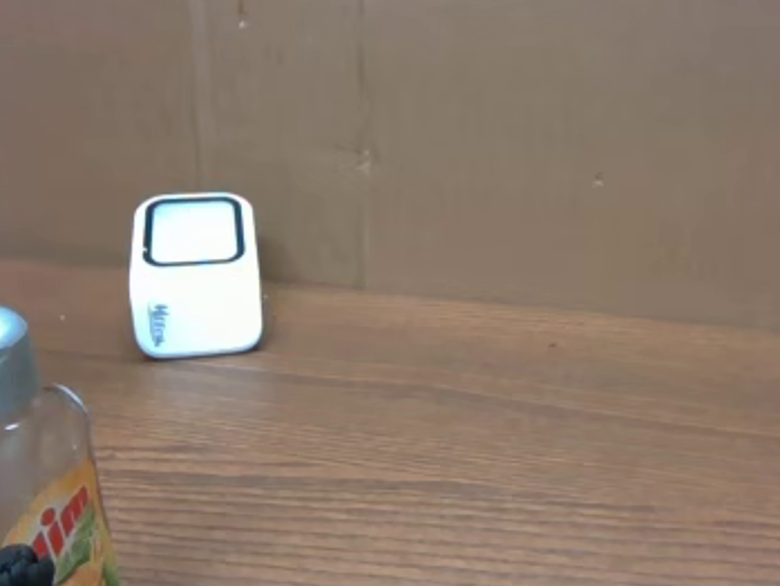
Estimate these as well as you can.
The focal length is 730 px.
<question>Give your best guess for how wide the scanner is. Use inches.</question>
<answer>Approx. 3.6 inches</answer>
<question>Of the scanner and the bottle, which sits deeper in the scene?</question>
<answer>The scanner</answer>
